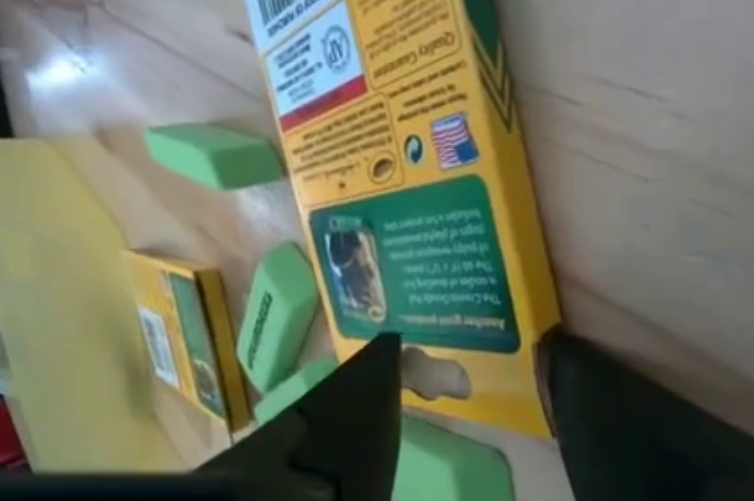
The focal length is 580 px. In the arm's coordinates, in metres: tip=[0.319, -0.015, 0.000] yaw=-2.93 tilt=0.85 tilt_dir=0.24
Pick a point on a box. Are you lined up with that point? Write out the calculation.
Box: at (371, 11)
Where the gripper would land if lowered straight down: (490, 348)
Offset right in the picture ≈ -0.032 m
Offset up in the picture ≈ 0.060 m
Picture right, in the arm's axes = (cos(yaw), sin(yaw)) = (cos(-2.93), sin(-2.93)) = (-0.978, -0.210)
Picture up, in the arm's axes = (-sin(yaw), cos(yaw)) = (0.210, -0.978)
Move = offset right * picture right + offset up * picture up = -0.032 * (-0.978, -0.210) + 0.060 * (0.210, -0.978) = (0.044, -0.052) m
Target = tip + move = (0.319, -0.015) + (0.044, -0.052) = (0.363, -0.067) m
Length of the move = sqrt(0.044^2 + (-0.052)^2) = 0.068 m
Lined up (within 0.02 m)? 0.068 >= 0.02, so no
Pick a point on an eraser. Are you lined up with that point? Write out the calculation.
Eraser: at (283, 292)
Where the gripper would land if lowered straight down: (490, 348)
Offset right in the picture ≈ -0.080 m
Offset up in the picture ≈ -0.017 m, ignoring height (the point only appears above the landing spot because of the viewpoint)
Picture right, in the arm's axes = (cos(yaw), sin(yaw)) = (cos(-2.93), sin(-2.93)) = (-0.978, -0.210)
Picture up, in the arm's axes = (-sin(yaw), cos(yaw)) = (0.210, -0.978)
Move = offset right * picture right + offset up * picture up = -0.080 * (-0.978, -0.210) + (-0.017) * (0.210, -0.978) = (0.075, 0.033) m
Target = tip + move = (0.319, -0.015) + (0.075, 0.033) = (0.394, 0.018) m
Length of the move = sqrt(0.075^2 + 0.033^2) = 0.082 m
Lined up (within 0.02 m)? 0.082 >= 0.02, so no
